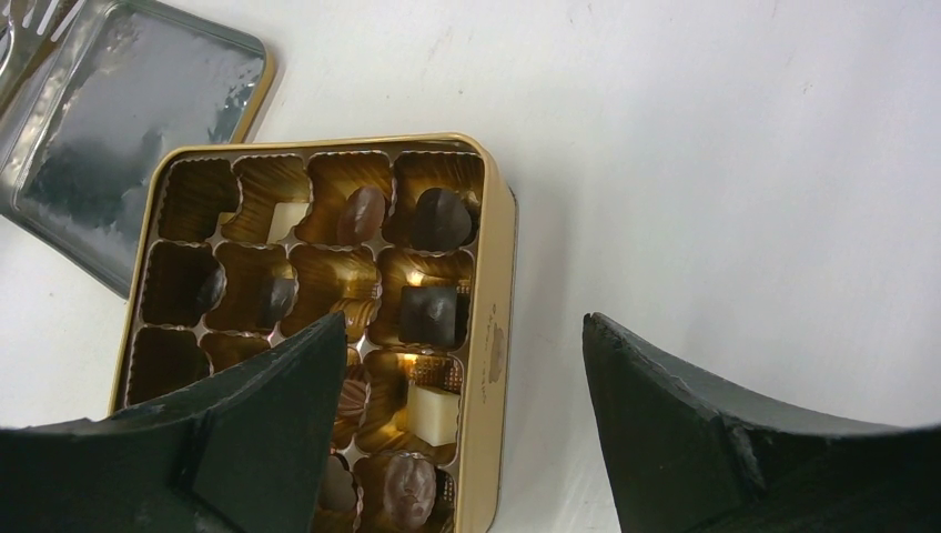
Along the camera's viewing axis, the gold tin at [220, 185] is 25 cm out.
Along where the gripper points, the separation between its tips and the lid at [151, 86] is 23 cm.
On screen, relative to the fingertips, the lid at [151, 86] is higher.
